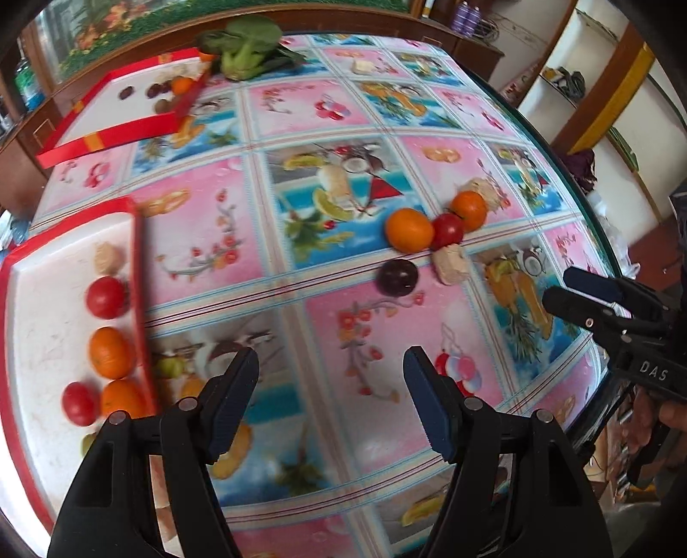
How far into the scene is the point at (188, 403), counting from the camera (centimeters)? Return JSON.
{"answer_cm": 7.1}
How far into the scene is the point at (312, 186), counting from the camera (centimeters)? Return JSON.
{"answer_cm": 21.3}
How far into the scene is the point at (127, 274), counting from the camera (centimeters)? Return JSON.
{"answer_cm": 16.2}
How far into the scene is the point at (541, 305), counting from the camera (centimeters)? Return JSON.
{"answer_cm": 19.7}
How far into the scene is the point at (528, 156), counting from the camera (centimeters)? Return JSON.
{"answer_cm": 29.9}
